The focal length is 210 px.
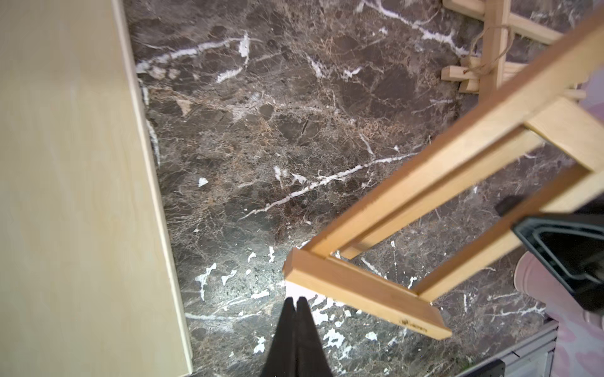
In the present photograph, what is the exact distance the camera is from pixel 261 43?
230 mm

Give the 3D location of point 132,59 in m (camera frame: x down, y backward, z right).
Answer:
(-0.110, -0.193, -0.149)

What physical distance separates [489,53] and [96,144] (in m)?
0.49

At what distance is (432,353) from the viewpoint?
39.8cm

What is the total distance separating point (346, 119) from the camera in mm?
275

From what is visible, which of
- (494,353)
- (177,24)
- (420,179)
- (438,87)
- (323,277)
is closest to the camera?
(420,179)

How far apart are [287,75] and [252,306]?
266mm

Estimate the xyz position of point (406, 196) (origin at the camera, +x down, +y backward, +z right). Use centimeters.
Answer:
(0.6, -15.4, 8.1)

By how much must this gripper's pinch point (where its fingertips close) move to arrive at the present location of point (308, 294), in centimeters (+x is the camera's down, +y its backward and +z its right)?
(8.8, -19.8, 1.9)

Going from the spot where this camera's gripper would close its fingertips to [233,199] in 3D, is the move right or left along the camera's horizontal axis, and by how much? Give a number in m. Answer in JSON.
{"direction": "left", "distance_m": 0.070}

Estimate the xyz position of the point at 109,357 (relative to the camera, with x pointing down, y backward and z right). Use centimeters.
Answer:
(16.4, -21.7, -19.1)

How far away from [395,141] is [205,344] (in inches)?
13.84

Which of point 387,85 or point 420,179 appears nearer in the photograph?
point 420,179

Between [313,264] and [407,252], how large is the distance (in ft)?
0.76

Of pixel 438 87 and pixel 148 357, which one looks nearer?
pixel 148 357

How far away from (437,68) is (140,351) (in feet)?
1.66

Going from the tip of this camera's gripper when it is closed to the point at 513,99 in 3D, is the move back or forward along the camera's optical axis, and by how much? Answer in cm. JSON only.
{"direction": "forward", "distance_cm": 1.8}

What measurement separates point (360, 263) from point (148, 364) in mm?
281

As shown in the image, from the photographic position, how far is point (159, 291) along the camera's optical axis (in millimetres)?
222

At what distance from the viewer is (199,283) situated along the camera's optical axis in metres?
0.24

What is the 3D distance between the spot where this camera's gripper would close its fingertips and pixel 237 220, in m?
0.17

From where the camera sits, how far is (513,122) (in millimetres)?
120

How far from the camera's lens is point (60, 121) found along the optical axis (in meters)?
0.18

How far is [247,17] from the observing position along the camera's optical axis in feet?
0.73

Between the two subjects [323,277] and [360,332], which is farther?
[360,332]

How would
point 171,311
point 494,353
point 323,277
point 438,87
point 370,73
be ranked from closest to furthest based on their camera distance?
point 323,277, point 171,311, point 370,73, point 438,87, point 494,353

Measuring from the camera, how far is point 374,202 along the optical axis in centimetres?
16.0
